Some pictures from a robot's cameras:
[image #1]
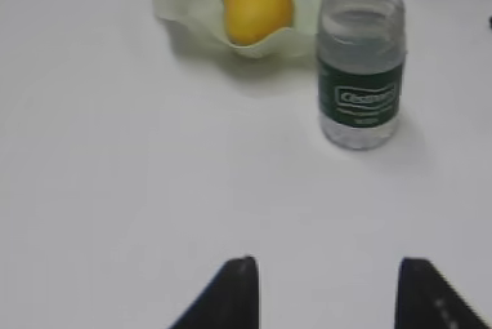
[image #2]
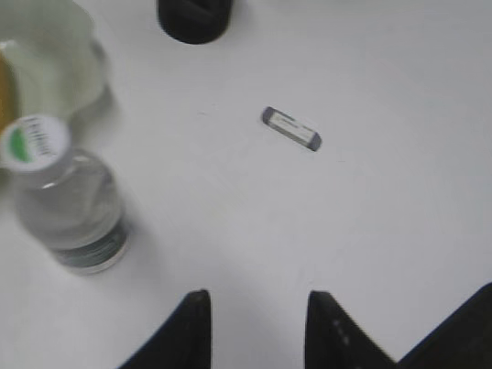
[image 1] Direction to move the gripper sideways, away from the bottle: left.
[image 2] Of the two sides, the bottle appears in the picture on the left.
